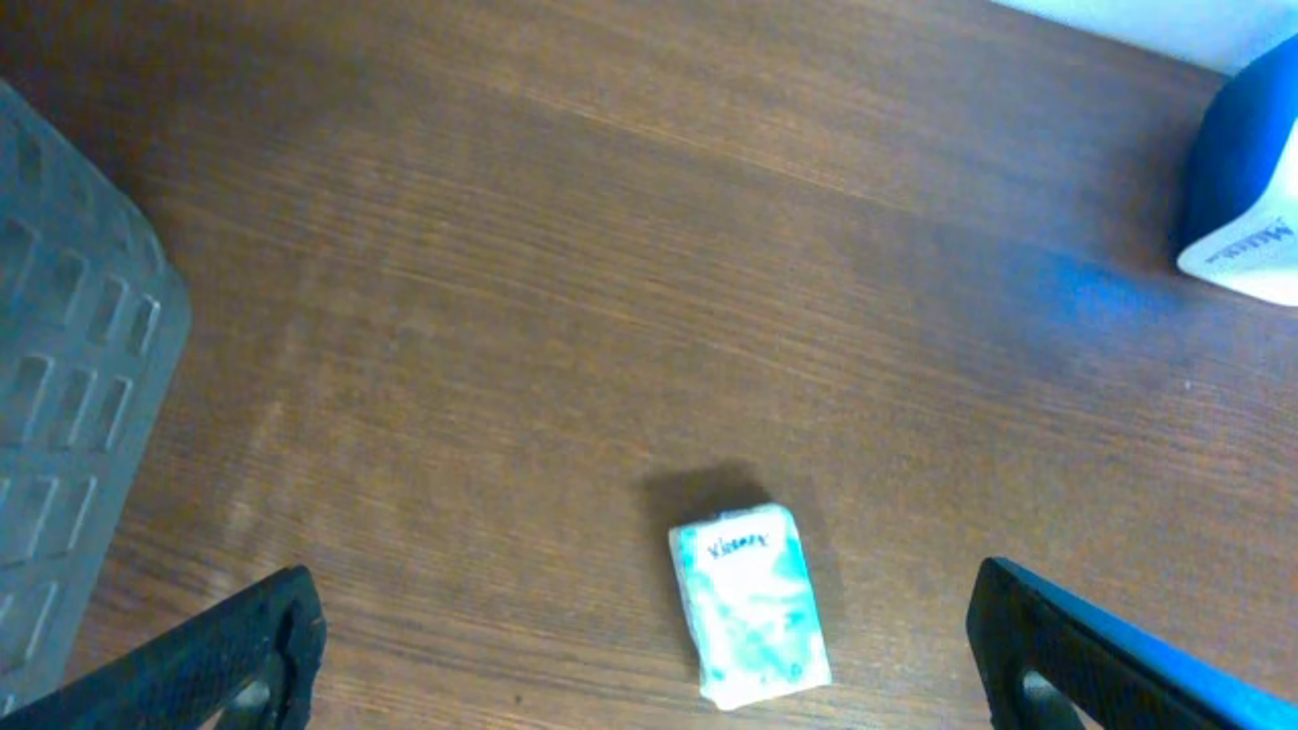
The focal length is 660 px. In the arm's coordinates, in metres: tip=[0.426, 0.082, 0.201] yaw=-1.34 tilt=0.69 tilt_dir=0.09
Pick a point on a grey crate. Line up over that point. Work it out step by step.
Grey crate: pixel (92, 290)
Where the gripper would land: (596, 542)
Offset right in the image ≈ -0.170 m
Offset up in the image ≈ 0.082 m
Image right, in the arm's axes = (cos(yaw), sin(yaw)) = (cos(-1.34), sin(-1.34)) = (0.229, -0.973)
Image up, in the arm's axes = (-sin(yaw), cos(yaw)) = (0.973, 0.229)
Move = offset right × image right + offset up × image up = -0.170 × (0.229, -0.973) + 0.082 × (0.973, 0.229) = (0.041, 0.184) m
Target = tip + move = (0.426, 0.082) + (0.041, 0.184) = (0.467, 0.266) m
Length of the move = √(0.041² + 0.184²) = 0.189 m
Lined up before moving (within 0.02 m)? 0.189 ≥ 0.02, so no
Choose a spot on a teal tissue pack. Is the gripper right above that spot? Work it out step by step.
Teal tissue pack: pixel (737, 554)
Where the gripper would land: (596, 542)
Offset right in the image ≈ 0.059 m
Offset up in the image ≈ -0.004 m
Image right, in the arm's axes = (cos(yaw), sin(yaw)) = (cos(-1.34), sin(-1.34)) = (0.229, -0.973)
Image up, in the arm's axes = (-sin(yaw), cos(yaw)) = (0.973, 0.229)
Move = offset right × image right + offset up × image up = 0.059 × (0.229, -0.973) + (-0.004) × (0.973, 0.229) = (0.010, -0.058) m
Target = tip + move = (0.426, 0.082) + (0.010, -0.058) = (0.436, 0.024) m
Length of the move = √(0.010² + (-0.058)²) = 0.059 m
Lined up (within 0.02 m)? 0.059 ≥ 0.02, so no
